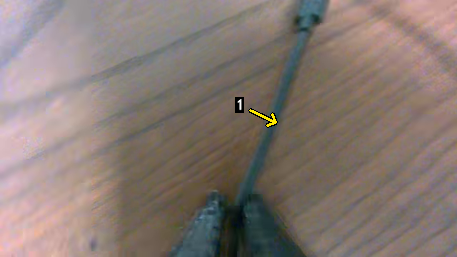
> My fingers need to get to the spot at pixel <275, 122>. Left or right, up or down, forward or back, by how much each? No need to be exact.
Approximately 2 cm right, 3 cm up and 2 cm forward.
